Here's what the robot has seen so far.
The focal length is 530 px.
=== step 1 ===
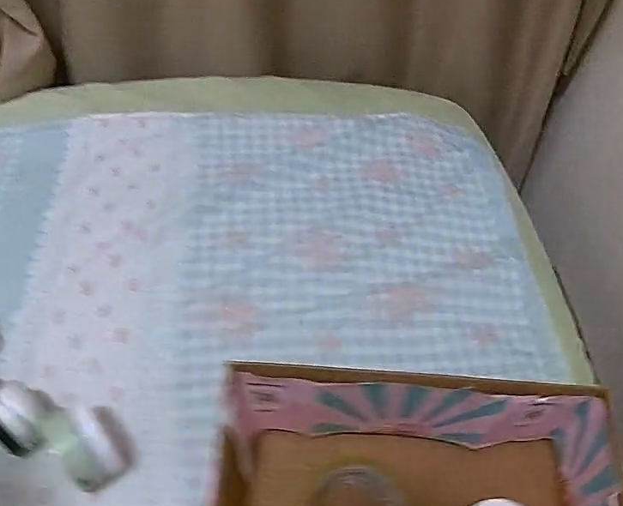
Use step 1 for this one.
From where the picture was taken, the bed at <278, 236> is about 0.555 metres away.
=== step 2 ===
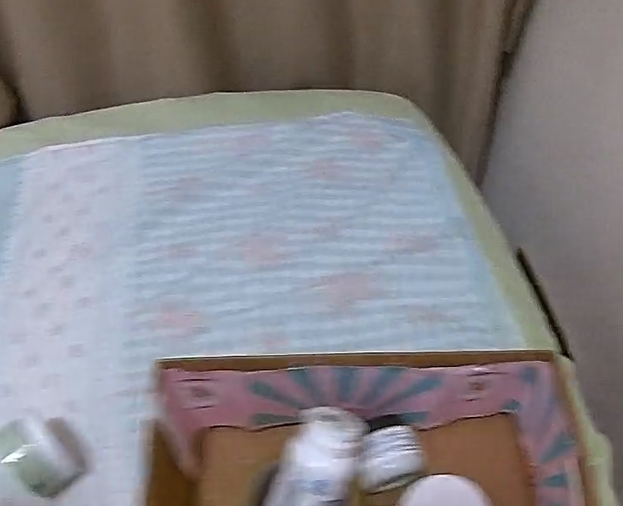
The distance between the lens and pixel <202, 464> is 0.390 metres.
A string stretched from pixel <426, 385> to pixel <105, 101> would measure 0.718 metres.
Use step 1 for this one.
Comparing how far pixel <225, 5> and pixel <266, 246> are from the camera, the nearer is pixel <266, 246>.
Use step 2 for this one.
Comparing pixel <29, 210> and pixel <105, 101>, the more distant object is pixel <105, 101>.
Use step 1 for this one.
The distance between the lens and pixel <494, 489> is 0.399 metres.
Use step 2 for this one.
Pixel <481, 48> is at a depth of 0.759 metres.
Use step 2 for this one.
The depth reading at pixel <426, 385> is 0.382 metres.
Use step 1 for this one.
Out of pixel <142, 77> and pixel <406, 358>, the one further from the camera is pixel <142, 77>.
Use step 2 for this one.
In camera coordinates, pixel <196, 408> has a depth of 0.386 metres.
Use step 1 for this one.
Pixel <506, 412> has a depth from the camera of 0.381 metres.
